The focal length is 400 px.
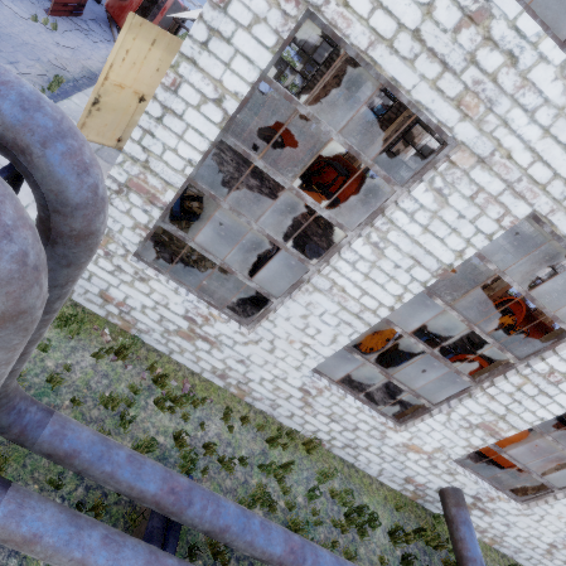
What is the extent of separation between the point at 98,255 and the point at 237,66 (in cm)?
436

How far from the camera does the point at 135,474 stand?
5.76m

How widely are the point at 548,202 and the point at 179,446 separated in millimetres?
7525

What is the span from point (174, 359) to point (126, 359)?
1.18 meters

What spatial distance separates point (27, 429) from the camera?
5.13m

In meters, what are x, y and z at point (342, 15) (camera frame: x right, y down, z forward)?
(0.73, -3.40, 5.04)

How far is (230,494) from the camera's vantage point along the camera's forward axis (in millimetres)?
8089

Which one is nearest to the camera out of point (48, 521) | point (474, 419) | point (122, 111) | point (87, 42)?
point (48, 521)

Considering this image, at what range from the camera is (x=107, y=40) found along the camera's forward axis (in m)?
17.5

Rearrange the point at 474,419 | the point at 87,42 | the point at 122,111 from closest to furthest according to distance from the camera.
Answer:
the point at 474,419, the point at 122,111, the point at 87,42

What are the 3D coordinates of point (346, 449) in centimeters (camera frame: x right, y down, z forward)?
(150, 414, 1072)

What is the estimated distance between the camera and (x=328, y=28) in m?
5.25

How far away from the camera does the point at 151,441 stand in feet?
24.1

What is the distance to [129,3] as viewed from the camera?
17.8 m

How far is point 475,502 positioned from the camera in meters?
11.7

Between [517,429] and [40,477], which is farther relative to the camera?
[517,429]

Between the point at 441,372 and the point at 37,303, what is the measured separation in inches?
580

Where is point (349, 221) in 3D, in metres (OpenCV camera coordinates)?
(3.53, -3.47, 22.63)

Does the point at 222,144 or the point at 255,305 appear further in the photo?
the point at 222,144

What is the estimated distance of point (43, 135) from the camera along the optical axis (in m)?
2.72

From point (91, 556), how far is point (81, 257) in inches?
152

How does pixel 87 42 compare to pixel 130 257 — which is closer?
pixel 130 257

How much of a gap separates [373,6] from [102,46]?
16.9 metres
